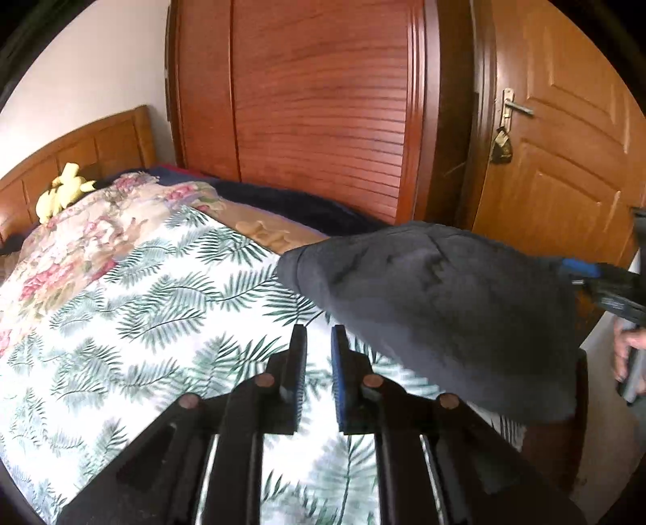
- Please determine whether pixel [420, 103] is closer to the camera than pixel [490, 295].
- No
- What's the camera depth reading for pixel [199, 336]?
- Approx. 318 mm
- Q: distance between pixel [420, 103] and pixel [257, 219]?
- Approx. 416 mm
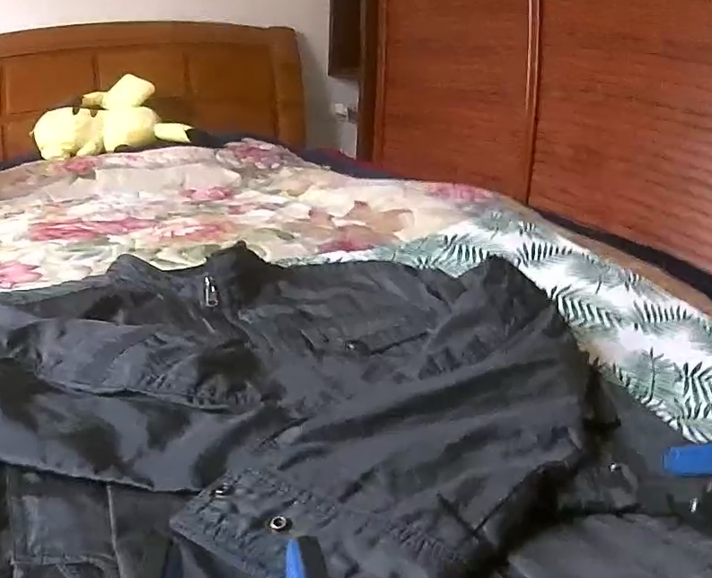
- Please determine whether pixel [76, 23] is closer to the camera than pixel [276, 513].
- No
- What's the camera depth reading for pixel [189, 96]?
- Approx. 1798 mm
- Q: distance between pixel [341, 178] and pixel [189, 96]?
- Approx. 782 mm
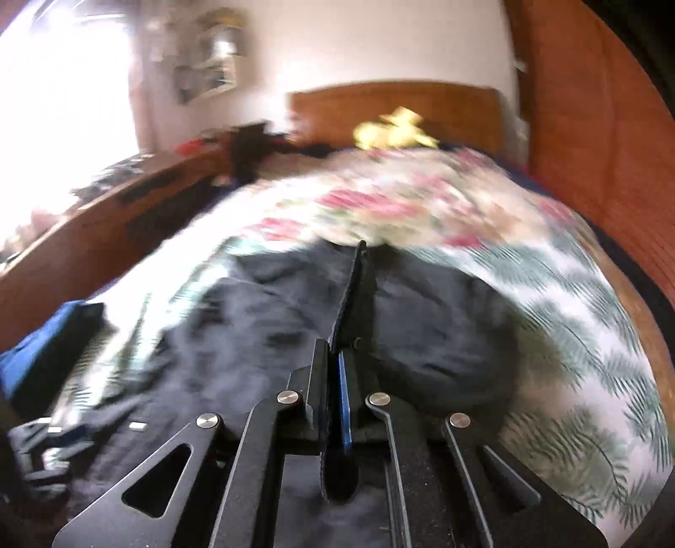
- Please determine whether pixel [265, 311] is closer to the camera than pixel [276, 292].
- Yes
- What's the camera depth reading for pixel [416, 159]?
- Approx. 1206 mm
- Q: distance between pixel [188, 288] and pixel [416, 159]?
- Approx. 1217 mm
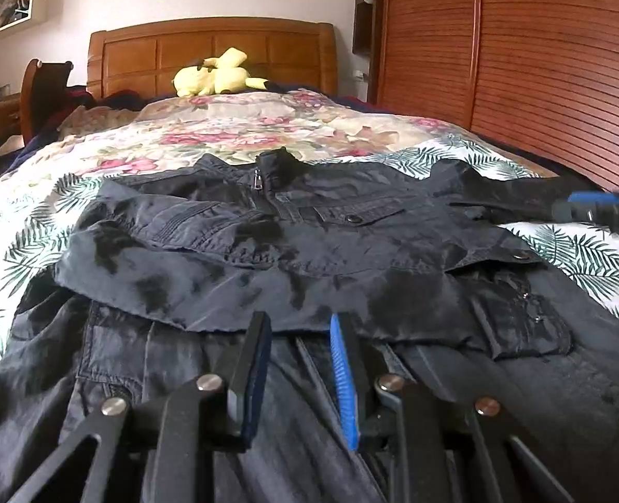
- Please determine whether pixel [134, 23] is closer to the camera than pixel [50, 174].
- No
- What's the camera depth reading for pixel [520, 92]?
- Approx. 756 mm
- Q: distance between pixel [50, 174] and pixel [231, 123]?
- Approx. 701 mm
